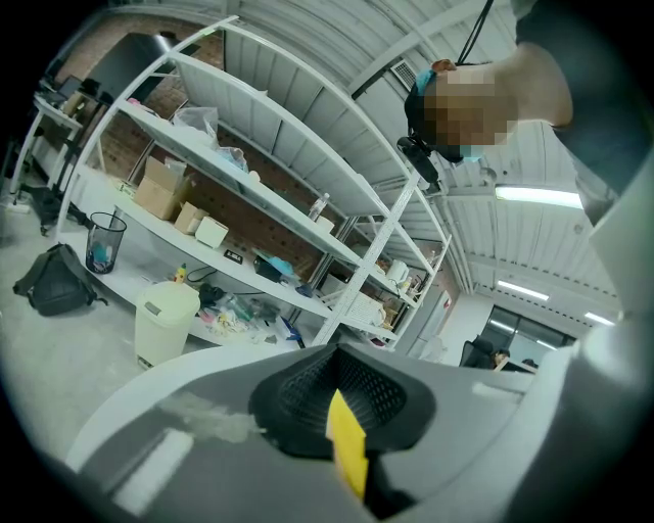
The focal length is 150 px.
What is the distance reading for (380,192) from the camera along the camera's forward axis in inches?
59.21

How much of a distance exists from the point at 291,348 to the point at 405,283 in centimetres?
119.6

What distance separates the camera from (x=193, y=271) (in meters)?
0.948

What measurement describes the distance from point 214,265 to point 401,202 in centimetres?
126.8

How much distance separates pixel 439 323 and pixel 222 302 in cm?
290.7

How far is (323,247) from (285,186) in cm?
64.9

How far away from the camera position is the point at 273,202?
27.50 inches

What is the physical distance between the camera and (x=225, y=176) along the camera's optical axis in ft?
2.500

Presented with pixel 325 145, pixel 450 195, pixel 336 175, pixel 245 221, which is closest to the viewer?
pixel 325 145

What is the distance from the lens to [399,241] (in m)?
1.405

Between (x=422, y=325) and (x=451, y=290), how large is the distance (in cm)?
236.4

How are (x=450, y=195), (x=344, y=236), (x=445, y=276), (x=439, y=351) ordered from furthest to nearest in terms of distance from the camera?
1. (x=445, y=276)
2. (x=439, y=351)
3. (x=450, y=195)
4. (x=344, y=236)

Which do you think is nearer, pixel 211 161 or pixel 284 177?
pixel 211 161

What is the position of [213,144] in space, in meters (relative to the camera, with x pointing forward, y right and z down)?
(0.584, -0.631, -0.647)

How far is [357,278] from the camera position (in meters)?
1.040

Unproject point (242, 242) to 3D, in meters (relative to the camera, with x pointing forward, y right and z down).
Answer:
(1.205, -0.747, -0.187)

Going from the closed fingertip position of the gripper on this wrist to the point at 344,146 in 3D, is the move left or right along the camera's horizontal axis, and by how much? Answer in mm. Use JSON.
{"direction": "right", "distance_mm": 117}

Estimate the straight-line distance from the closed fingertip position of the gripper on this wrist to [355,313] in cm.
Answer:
109.1

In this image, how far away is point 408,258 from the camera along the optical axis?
5.428 ft

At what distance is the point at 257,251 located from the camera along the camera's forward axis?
889mm

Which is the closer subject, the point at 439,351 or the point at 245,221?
the point at 245,221

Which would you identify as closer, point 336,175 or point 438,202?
point 336,175

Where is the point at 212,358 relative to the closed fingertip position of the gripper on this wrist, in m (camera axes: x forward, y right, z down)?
(0.052, -0.170, 0.075)

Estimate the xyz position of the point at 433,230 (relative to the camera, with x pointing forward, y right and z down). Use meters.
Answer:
(1.477, 1.120, -0.372)

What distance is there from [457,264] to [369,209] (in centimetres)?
298.1

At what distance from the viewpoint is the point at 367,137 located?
3.087ft

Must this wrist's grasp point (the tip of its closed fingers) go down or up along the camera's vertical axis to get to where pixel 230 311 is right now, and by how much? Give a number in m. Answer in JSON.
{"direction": "down", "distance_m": 0.245}
